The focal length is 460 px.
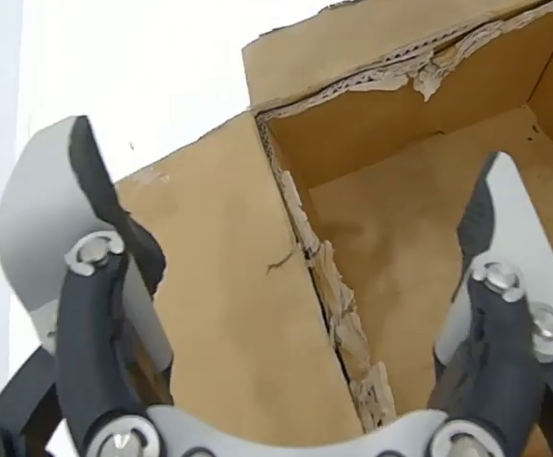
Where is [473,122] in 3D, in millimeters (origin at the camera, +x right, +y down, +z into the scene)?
(178, -94, 402)

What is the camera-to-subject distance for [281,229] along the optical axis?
267mm

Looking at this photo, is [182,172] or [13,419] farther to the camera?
[182,172]

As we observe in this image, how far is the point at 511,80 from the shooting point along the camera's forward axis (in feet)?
1.136

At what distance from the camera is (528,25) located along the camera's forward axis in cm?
27.6

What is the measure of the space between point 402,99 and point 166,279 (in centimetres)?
20.0

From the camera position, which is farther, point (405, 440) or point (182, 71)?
point (182, 71)

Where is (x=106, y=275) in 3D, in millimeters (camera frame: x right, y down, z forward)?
(-32, 9, 91)

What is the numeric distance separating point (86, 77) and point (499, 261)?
548 millimetres

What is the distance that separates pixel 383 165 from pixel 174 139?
0.219m

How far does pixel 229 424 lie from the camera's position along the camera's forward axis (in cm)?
25.1

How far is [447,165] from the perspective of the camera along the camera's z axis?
1.326 feet

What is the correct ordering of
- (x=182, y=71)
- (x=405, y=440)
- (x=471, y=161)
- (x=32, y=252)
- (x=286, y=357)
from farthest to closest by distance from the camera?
1. (x=182, y=71)
2. (x=471, y=161)
3. (x=286, y=357)
4. (x=32, y=252)
5. (x=405, y=440)

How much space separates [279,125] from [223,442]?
0.825 feet

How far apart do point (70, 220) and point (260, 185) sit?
0.610ft

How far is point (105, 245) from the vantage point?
95 mm

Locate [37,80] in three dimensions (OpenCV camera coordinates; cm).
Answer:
(-29.5, -17.9, 54.9)

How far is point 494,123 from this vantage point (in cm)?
40.2

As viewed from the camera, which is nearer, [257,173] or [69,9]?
[257,173]

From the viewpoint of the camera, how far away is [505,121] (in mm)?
400

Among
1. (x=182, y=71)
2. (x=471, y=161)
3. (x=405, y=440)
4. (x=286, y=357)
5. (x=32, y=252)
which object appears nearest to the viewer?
(x=405, y=440)

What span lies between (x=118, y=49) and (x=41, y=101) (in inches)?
4.40

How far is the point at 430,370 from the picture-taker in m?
0.376
